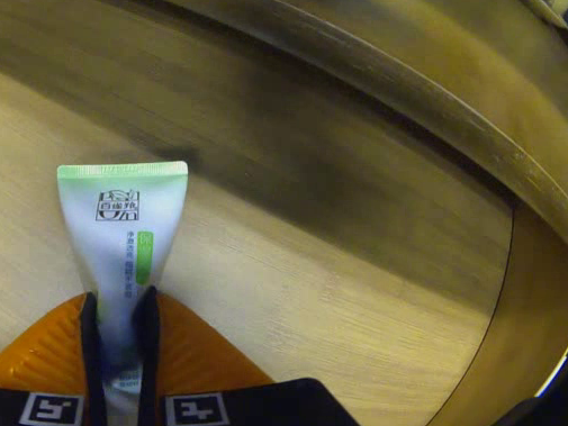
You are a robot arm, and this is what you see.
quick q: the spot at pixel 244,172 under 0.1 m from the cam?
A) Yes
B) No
B
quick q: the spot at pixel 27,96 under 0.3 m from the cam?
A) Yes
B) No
A
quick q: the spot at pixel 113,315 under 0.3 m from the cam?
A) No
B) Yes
B
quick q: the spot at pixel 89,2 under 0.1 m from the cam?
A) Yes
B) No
B
